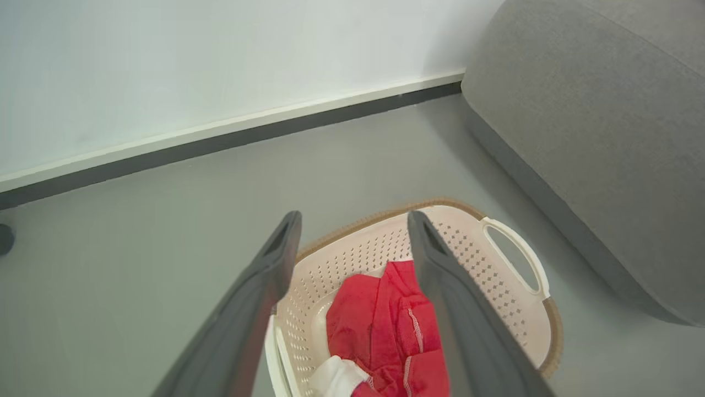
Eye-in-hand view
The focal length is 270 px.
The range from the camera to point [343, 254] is 35.3 centimetres.
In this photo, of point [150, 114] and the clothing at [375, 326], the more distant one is point [150, 114].
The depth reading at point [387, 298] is 38.9 centimetres.
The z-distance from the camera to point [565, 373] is 37.8 centimetres.
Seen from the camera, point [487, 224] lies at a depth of 34.7 centimetres.
